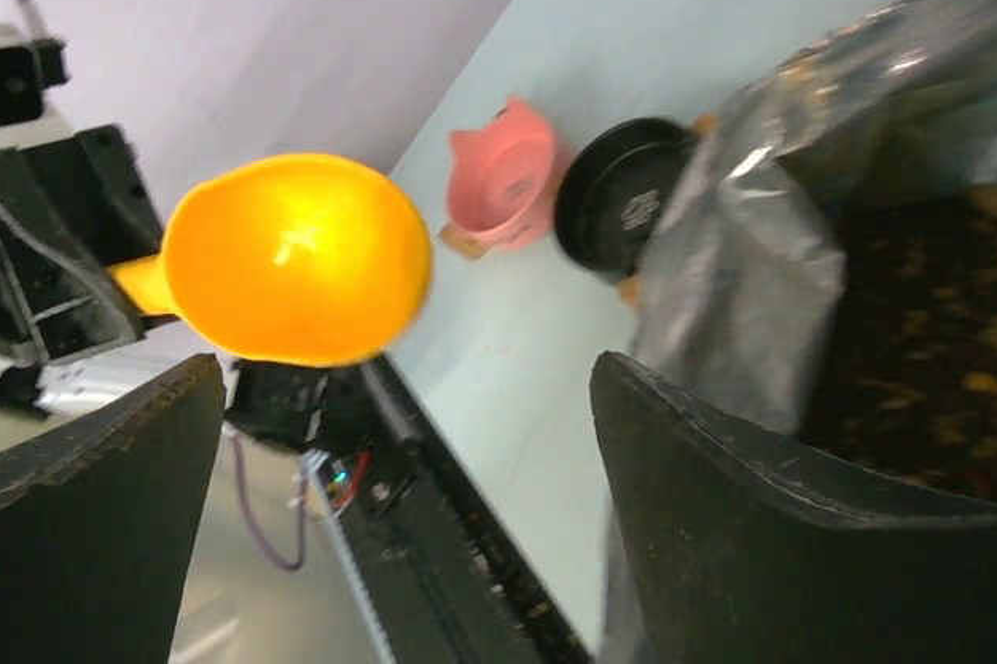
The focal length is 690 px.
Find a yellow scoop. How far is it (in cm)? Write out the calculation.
Position in the image: (289, 269)
Edge pixels: (205, 183), (373, 355)
Span in pixels = sqrt((373 - 205)^2 + (355 - 183)^2) = 240 px
Physical span: about 7.8 cm
Depth = focal length * physical span / span in pixels = 690 * 7.8 / 240 = 22.4 cm
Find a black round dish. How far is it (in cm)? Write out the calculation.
Position in the image: (626, 169)
Edge pixels: (580, 265), (650, 118)
Span in pixels = sqrt((650 - 580)^2 + (265 - 118)^2) = 163 px
Physical span: about 12.4 cm
Depth = focal length * physical span / span in pixels = 690 * 12.4 / 163 = 52.5 cm
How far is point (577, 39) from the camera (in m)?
0.70
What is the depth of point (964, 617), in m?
0.05
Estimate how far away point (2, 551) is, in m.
0.07
